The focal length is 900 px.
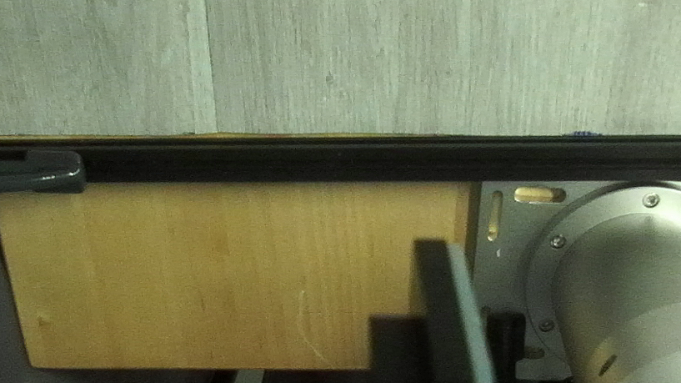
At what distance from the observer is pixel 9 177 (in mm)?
490

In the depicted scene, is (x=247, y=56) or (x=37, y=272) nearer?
(x=247, y=56)

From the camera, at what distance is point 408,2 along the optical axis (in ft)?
1.56

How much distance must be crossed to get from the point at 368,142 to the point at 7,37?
0.664 feet

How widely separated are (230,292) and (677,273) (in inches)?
10.20

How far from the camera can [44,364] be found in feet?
1.88

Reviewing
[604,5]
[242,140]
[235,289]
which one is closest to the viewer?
[604,5]

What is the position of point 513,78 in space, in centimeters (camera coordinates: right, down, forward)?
(9.2, -5.9, 48.6)

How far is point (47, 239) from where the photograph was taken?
541 millimetres

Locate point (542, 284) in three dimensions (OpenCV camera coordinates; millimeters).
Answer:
(117, 55, 519)

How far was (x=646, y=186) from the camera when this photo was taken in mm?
498

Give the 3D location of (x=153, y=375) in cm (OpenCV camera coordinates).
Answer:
(-15.6, 15.4, 73.9)

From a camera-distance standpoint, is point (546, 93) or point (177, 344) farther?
point (177, 344)

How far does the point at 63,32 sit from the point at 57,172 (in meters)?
0.07

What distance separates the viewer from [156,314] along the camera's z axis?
21.78 inches

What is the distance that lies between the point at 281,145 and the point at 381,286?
10.6 cm

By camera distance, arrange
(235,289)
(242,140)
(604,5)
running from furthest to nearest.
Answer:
1. (235,289)
2. (242,140)
3. (604,5)

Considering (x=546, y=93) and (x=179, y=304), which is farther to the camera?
(x=179, y=304)

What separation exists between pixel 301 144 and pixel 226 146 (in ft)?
0.14

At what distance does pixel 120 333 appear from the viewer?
55.9cm

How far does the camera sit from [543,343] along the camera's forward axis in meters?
0.53

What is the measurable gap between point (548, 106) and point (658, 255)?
104 mm

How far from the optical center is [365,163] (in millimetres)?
494
